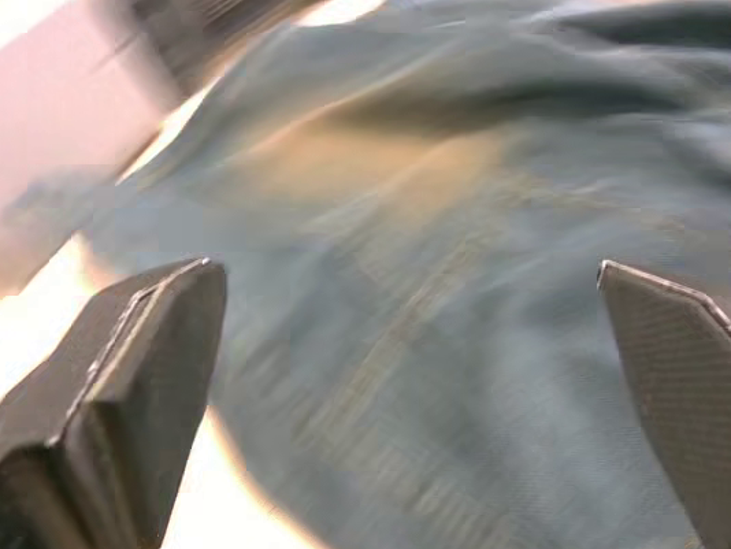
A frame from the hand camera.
Operator: Could you estimate how far point (117,51) is from the camera? Answer in inches. Leave out the unit.
Robot: 15.2
Operator: So how far away from us is point (25,188) in this picture? Answer in inches. Leave out the unit.
Robot: 14.0
Operator: What is the depth value of point (594,227)? Answer in inches. Leave out the unit.
Robot: 9.2
Operator: How far away does point (247,58) sit from the point where this was shot? Answer in inches. Leave out the unit.
Robot: 17.9
Operator: Give me the range from the camera to point (308,286). Answer in inches. Leave out the unit.
Robot: 10.6
Operator: I want to know how far point (167,301) is from the camera. Answer in inches. Leave out the unit.
Robot: 3.0
